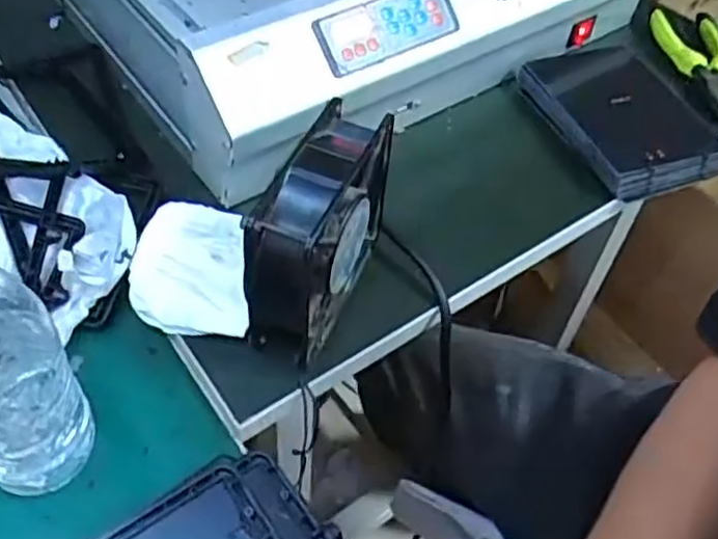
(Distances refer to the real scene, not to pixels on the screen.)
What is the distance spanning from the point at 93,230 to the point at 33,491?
174 millimetres

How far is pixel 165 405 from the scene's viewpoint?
0.43m

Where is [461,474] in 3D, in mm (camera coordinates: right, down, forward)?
(86, 175, 626)

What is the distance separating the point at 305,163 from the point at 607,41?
44.0 cm

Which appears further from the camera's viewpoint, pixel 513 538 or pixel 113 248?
pixel 513 538

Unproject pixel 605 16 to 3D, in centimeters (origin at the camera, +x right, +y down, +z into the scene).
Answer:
(22.1, -22.8, 63.7)

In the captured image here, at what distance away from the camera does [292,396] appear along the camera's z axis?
0.42 meters

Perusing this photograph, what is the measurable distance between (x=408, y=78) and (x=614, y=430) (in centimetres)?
31.9

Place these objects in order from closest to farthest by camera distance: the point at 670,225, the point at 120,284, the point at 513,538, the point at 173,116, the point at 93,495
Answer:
the point at 93,495, the point at 120,284, the point at 173,116, the point at 513,538, the point at 670,225

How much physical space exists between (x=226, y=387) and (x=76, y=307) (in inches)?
4.38

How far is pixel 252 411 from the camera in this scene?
16.59 inches

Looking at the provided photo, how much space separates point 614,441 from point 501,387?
4.11 inches

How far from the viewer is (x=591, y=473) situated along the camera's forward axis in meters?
0.59

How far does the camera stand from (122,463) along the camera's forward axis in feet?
1.34

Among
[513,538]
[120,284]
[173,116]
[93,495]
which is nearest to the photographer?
[93,495]

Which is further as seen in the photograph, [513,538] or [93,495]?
[513,538]

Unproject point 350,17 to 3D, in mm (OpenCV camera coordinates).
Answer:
(-7, -175, 480)

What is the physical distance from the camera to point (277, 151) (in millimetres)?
476

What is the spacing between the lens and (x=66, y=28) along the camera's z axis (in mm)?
674

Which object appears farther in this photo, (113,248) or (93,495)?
(113,248)

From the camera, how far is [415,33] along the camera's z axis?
0.51 m

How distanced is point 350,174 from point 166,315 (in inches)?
6.03

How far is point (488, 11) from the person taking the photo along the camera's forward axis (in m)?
0.54
